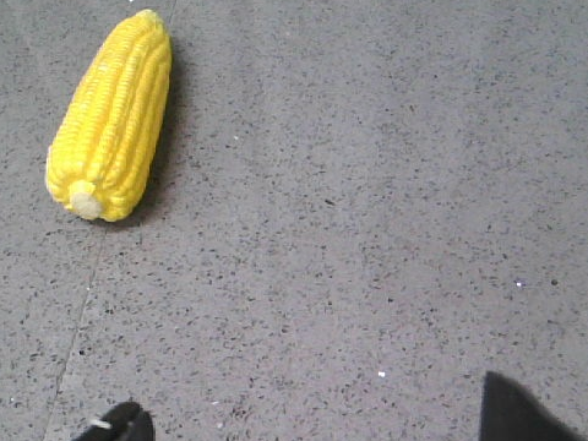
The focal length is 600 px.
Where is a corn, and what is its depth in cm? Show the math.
Location: (101, 152)
Endpoints: (71, 102), (160, 125)
Span in the image = √((160 - 71)² + (125 - 102)²) = 92 px
Actual span ≈ 4.9 cm
Depth = focal length × actual span / span in the image = 600 × 4.9 / 92 = 32.0 cm
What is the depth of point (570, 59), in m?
0.413
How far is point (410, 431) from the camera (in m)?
0.259
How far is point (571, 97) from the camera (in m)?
0.389
